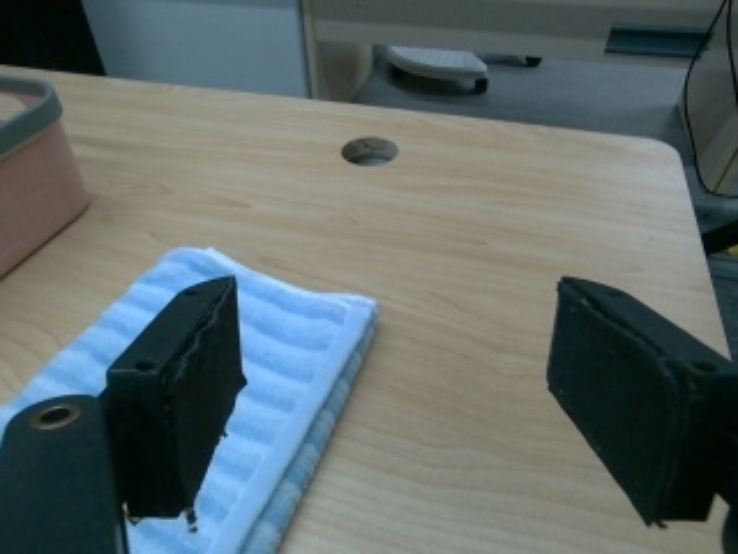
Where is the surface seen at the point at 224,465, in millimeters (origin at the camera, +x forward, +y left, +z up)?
(214, 62, -81)

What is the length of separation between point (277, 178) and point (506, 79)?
1.745 m

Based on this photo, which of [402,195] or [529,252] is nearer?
[529,252]

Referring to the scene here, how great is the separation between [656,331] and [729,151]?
5.078 ft

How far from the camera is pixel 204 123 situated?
48.1cm

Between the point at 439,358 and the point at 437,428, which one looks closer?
the point at 437,428

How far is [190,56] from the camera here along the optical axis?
151.0 centimetres

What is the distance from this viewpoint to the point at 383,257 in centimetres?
33.1

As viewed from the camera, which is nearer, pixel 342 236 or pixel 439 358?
pixel 439 358

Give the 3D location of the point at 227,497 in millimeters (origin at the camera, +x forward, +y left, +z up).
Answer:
(203, 58, -90)

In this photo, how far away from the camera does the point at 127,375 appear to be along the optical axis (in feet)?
0.212

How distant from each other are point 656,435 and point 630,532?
172mm

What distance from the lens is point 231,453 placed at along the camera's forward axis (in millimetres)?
218

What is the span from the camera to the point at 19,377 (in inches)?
10.46

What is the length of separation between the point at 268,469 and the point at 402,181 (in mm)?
255

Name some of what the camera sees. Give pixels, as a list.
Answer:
- blue towel (245, 393)

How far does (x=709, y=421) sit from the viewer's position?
66 mm

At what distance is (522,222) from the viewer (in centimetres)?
35.6
